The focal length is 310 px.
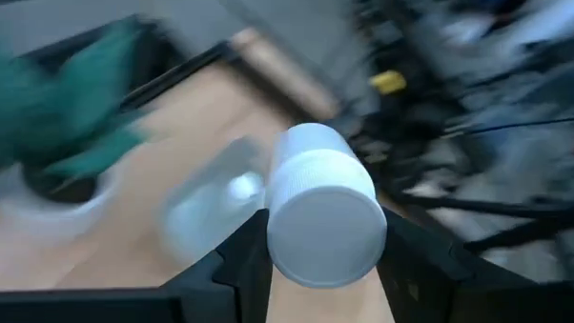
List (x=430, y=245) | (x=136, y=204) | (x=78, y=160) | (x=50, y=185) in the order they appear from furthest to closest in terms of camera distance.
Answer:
1. (x=136, y=204)
2. (x=50, y=185)
3. (x=78, y=160)
4. (x=430, y=245)

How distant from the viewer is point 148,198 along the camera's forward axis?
1.397 ft

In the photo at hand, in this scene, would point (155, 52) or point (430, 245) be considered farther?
point (155, 52)

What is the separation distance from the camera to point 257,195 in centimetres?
43.4

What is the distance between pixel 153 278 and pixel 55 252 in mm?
109

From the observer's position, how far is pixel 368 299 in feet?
1.722

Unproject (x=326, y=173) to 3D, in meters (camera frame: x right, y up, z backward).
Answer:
(0.011, -0.004, -0.089)

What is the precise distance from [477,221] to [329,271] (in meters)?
0.857

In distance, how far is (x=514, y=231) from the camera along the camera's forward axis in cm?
65.1

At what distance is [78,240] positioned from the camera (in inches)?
14.14

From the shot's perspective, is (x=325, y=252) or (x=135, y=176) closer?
(x=325, y=252)

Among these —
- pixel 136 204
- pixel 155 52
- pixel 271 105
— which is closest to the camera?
pixel 136 204

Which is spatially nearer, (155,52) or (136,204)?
(136,204)

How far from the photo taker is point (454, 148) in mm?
455

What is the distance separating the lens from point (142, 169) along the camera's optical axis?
1.454ft

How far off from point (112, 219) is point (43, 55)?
276mm

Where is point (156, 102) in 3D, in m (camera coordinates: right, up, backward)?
(-0.217, 0.098, -0.515)

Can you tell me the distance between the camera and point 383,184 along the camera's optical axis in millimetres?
707

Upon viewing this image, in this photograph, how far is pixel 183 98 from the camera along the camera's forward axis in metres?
0.549

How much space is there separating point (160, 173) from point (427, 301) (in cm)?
44.3

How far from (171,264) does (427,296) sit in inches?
15.29

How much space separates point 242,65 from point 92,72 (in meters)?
0.425

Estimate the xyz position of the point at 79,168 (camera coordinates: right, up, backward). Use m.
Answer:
(-0.175, -0.006, -0.260)
